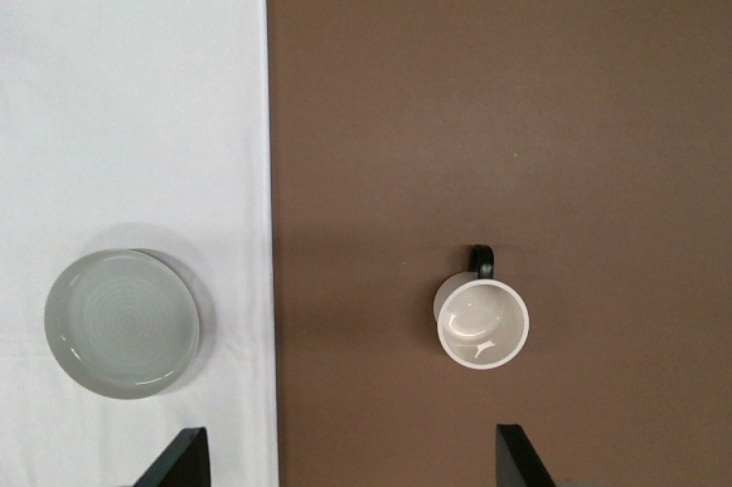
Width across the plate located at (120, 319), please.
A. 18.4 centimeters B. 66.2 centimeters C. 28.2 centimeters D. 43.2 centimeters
A

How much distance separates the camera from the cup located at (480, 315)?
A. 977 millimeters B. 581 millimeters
B

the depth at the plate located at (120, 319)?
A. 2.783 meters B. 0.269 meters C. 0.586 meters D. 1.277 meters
C

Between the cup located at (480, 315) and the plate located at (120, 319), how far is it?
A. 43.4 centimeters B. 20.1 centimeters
A

